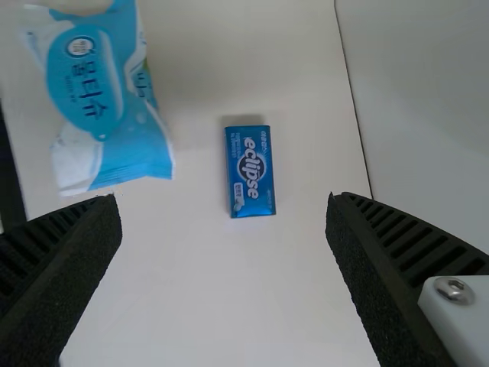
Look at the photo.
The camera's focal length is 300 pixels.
the blue box at (248, 143)_width (mm): 37
the blue box at (248, 143) real-world length (mm): 74
camera depth of the blue-white packet at (112, 141) (mm): 204
